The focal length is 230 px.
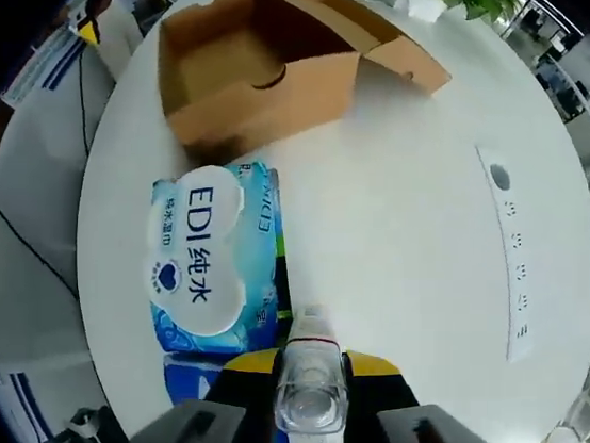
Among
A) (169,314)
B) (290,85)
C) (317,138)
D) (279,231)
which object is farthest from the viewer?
(317,138)

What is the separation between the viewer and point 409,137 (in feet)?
0.698

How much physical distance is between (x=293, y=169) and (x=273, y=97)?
7.4 centimetres

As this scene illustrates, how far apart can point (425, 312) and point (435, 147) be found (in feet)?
0.591

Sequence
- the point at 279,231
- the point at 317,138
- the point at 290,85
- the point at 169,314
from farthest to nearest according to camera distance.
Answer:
the point at 317,138 > the point at 279,231 > the point at 290,85 > the point at 169,314

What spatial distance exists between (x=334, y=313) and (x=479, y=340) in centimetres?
17.8

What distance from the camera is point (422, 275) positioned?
0.180 m

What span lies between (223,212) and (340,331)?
0.136 metres

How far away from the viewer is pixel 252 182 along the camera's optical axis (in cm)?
15.2

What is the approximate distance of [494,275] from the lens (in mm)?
174

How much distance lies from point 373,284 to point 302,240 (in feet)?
0.240

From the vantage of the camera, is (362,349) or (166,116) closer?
(166,116)

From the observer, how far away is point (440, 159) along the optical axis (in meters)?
0.206

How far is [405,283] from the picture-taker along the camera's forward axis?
0.589ft

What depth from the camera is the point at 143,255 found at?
0.646 feet

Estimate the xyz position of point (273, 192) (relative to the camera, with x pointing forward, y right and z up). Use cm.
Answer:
(18.5, -1.8, 2.4)

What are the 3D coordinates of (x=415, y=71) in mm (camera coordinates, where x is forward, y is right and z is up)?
(165, 116, 157)

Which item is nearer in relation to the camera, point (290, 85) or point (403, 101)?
point (290, 85)

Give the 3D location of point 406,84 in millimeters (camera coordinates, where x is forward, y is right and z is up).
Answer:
(233, 142, 190)

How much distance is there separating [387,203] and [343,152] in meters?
0.065

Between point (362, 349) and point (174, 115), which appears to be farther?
point (362, 349)

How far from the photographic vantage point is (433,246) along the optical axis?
0.186 meters

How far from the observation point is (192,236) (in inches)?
5.10
